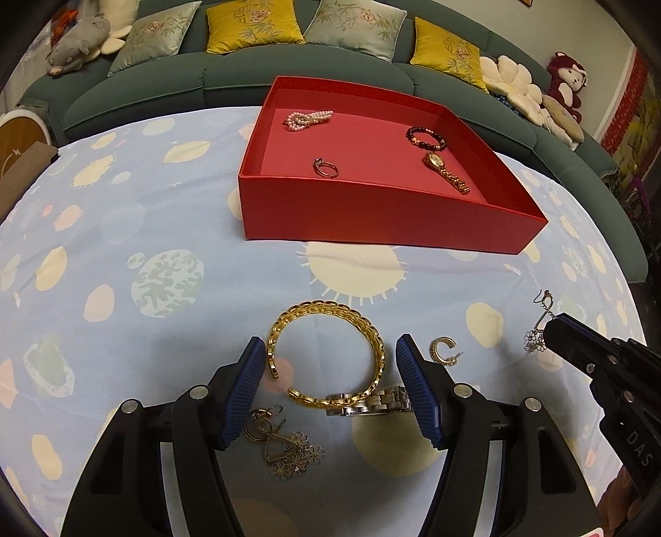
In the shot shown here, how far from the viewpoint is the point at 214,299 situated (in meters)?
0.131

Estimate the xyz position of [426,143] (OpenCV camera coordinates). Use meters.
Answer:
(0.125, -0.177, 0.289)

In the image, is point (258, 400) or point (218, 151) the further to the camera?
point (218, 151)

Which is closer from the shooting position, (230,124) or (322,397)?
(322,397)

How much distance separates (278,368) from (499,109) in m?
1.241

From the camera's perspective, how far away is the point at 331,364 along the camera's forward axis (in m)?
0.123

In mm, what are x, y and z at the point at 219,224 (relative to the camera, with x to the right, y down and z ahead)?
(-77, -36, 160)

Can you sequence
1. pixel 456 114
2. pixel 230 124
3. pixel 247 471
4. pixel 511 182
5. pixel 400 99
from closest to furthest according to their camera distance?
pixel 247 471, pixel 511 182, pixel 230 124, pixel 400 99, pixel 456 114

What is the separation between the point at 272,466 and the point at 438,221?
16.9 centimetres

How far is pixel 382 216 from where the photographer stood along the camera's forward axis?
0.487 ft

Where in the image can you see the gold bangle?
(326, 355)

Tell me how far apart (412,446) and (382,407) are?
2.9 cm

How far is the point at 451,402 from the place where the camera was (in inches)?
2.75

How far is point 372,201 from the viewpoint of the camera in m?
0.137

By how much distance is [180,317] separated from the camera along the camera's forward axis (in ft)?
0.400

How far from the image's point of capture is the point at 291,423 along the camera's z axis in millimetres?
104

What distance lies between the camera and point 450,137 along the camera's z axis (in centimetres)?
28.4

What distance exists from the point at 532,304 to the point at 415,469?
16.6 centimetres
